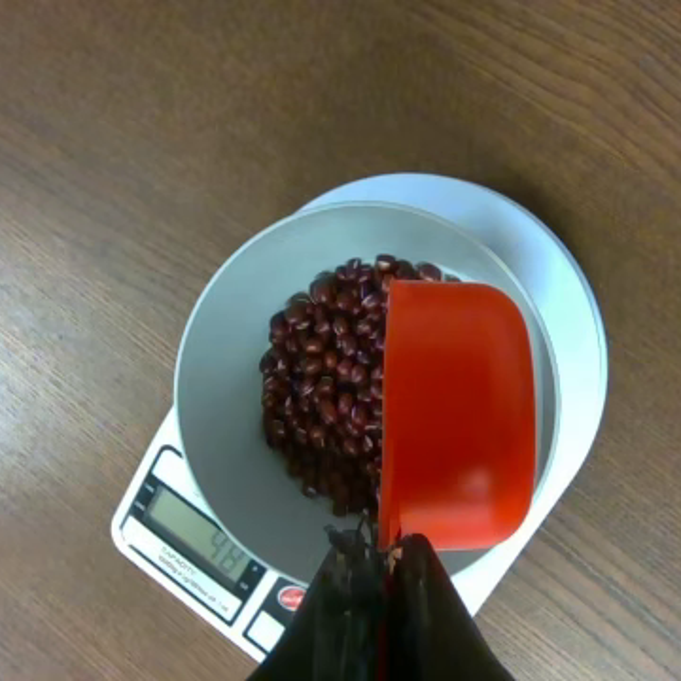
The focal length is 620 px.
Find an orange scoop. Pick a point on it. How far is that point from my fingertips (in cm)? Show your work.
Where the fingertips would meet: at (390, 564), depth ≈ 9.5 cm
Orange scoop: at (458, 464), depth ≈ 11.2 cm
Forward = object depth - fingertip depth = 11.2 - 9.5 = 1.7 cm
Right of the fingertips ≈ 1.2 cm
Down from the fingertips ≈ -1.2 cm
Distance = sqrt(forward^2 + right^2 + down^2) = sqrt(1.7^2 + 1.2^2 + (-1.2)^2) = 2.4 cm
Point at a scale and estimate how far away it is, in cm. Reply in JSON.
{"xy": [239, 594], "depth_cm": 26.6}
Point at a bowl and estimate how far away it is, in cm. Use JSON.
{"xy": [273, 521], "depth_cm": 20.5}
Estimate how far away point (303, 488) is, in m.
0.23
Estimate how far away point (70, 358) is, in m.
0.30
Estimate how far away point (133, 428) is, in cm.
29.4
